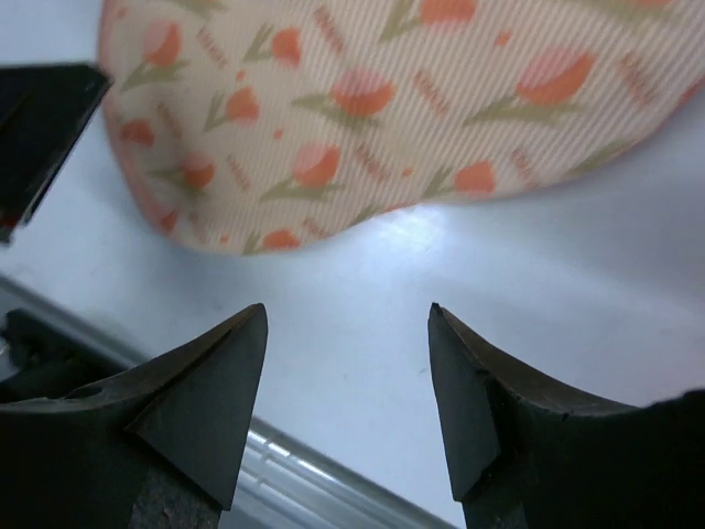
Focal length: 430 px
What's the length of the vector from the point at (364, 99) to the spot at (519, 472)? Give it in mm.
182
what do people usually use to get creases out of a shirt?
An iron or a steamer
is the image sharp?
No, it's rather blurry
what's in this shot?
A cream fabric item with orange tulip-like flowers and a peach edge lies on a pale surface, with two dark gripper fingers in front and a black object at the left.
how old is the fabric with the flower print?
can't tell from a photo
